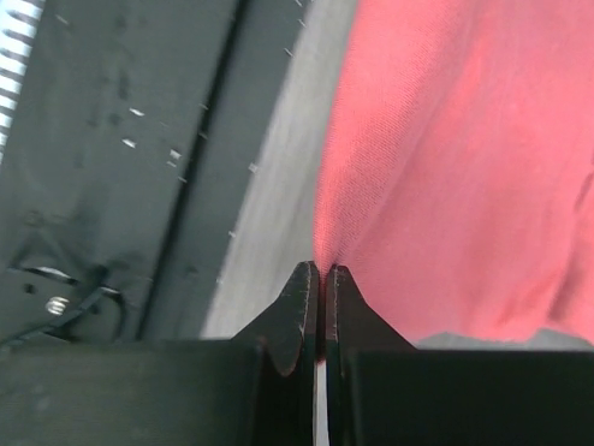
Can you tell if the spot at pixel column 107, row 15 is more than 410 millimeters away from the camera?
No
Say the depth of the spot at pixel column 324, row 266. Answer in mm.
Approximately 145 millimeters
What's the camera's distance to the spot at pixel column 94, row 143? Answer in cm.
Approximately 28.8 centimeters
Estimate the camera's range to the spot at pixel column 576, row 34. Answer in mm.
Approximately 250 millimeters
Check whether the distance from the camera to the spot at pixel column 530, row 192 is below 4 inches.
No
